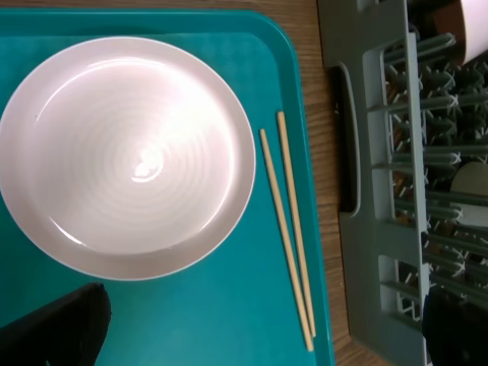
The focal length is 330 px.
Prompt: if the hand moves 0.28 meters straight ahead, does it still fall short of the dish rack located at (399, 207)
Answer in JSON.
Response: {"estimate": false}

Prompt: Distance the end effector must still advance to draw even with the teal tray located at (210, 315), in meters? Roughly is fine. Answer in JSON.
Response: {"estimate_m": 0.15}

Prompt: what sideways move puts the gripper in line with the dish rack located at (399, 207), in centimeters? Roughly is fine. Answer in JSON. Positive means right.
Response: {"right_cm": 12}

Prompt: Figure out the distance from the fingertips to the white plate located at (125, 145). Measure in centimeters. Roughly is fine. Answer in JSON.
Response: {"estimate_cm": 21}

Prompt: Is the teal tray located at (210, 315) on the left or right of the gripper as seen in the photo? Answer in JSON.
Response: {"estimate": "left"}

